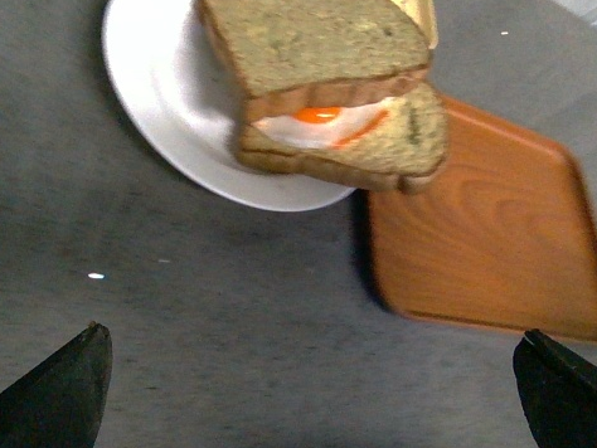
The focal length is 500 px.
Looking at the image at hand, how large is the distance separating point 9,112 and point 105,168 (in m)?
0.06

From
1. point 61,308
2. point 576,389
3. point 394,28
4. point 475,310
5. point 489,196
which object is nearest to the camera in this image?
point 576,389

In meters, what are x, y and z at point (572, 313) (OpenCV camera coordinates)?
(0.250, 0.083, 0.472)

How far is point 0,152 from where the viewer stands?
0.827 feet

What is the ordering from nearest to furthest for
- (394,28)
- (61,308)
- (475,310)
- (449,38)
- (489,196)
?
(61,308) < (394,28) < (475,310) < (489,196) < (449,38)

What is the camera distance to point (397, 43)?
1.142 ft

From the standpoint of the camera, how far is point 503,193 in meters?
0.49

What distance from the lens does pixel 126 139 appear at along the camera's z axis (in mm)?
295

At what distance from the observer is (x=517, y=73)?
2.011ft

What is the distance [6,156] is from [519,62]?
23.04 inches

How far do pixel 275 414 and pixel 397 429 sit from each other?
3.56 inches

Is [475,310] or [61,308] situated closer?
[61,308]

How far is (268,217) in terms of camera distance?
0.33 m

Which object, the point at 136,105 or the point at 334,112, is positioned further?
the point at 334,112

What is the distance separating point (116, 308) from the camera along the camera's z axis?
0.26 m

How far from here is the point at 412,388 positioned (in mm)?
341

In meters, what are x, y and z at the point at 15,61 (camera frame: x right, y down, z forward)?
(-0.161, -0.093, 0.276)

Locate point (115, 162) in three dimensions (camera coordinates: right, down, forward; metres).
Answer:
(-0.106, -0.035, 0.285)

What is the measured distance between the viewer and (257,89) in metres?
0.29

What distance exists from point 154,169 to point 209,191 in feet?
0.12

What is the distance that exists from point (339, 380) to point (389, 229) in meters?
0.12

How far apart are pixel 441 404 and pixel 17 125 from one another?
0.32m

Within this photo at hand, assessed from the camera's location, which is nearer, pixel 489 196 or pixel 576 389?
pixel 576 389
